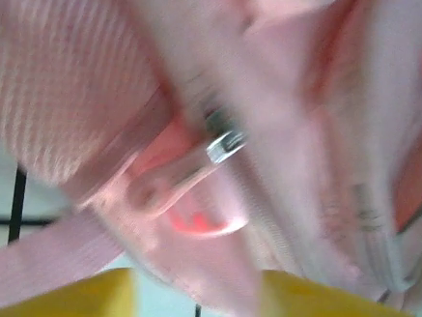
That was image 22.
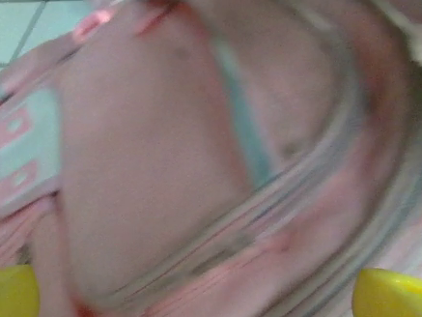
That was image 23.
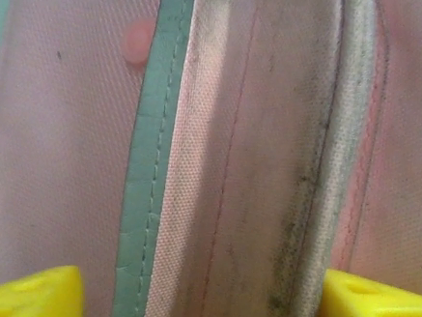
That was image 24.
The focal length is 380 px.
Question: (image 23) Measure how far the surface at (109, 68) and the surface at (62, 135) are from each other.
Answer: Approximately 0.054 m

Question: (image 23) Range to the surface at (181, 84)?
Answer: Approximately 0.218 m

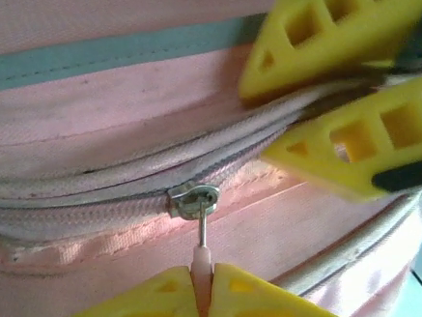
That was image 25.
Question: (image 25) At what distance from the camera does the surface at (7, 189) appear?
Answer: Approximately 0.089 m

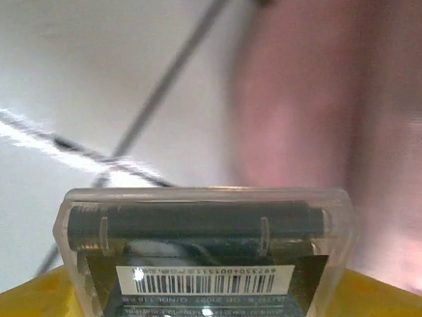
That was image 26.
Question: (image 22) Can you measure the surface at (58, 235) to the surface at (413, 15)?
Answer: Approximately 0.226 m

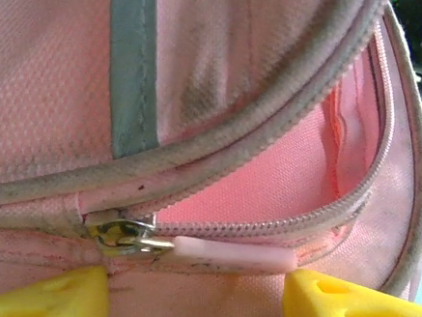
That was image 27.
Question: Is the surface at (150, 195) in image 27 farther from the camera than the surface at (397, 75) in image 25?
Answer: No

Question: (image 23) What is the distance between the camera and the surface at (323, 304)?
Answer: Approximately 0.145 m

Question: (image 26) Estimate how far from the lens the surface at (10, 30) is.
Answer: Approximately 0.132 m

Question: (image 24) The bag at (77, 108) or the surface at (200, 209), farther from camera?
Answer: The bag at (77, 108)

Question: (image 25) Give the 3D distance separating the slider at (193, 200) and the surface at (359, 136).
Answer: Approximately 0.049 m

